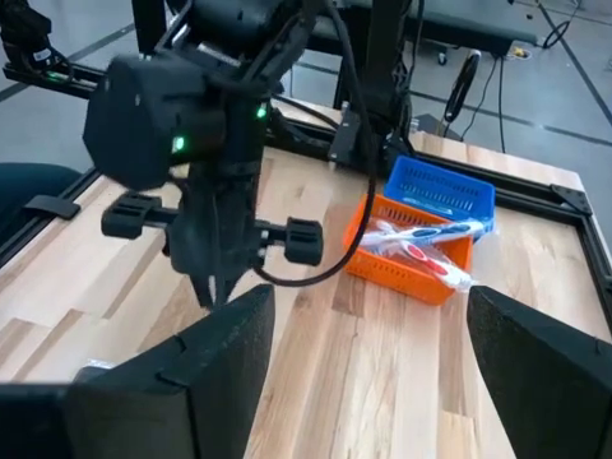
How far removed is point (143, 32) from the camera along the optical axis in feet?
2.04

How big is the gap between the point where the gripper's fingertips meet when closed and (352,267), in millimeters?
406

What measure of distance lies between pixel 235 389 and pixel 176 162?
0.20 metres

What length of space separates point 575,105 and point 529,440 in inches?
148.04

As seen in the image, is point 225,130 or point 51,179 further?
point 51,179

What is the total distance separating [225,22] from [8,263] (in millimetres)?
390

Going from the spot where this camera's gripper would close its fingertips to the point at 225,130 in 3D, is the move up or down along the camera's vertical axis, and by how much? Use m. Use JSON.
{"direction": "up", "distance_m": 0.083}

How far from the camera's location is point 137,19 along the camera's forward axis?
613mm

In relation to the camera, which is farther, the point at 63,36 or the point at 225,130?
the point at 63,36

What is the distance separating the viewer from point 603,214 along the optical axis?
6.988ft

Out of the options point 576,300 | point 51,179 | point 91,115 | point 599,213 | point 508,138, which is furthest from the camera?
point 508,138

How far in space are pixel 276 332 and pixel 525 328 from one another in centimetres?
39.6

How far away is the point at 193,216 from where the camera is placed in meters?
0.30

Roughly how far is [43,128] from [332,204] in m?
1.94

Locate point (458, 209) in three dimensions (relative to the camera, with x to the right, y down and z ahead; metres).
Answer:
(0.234, -0.030, 0.622)

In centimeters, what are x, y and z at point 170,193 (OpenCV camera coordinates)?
(-18.8, -5.0, 59.1)

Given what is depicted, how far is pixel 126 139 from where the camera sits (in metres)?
0.24

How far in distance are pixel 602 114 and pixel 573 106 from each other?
8.73 inches

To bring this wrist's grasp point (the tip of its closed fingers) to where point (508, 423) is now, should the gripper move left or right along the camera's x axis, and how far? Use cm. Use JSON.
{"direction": "right", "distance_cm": 2.4}

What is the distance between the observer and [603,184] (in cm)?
233.4

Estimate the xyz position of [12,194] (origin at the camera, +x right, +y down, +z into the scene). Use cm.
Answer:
(-41.2, -4.9, 60.8)

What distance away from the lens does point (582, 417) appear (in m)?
0.06

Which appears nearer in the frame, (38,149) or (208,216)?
(208,216)

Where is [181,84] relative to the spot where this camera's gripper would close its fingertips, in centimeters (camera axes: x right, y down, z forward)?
(-8.8, -10.1, 13.2)

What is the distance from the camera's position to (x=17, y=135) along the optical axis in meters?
1.95

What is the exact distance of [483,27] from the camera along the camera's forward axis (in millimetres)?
910

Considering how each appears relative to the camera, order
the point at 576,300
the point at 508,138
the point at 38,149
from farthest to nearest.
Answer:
the point at 508,138 > the point at 38,149 > the point at 576,300
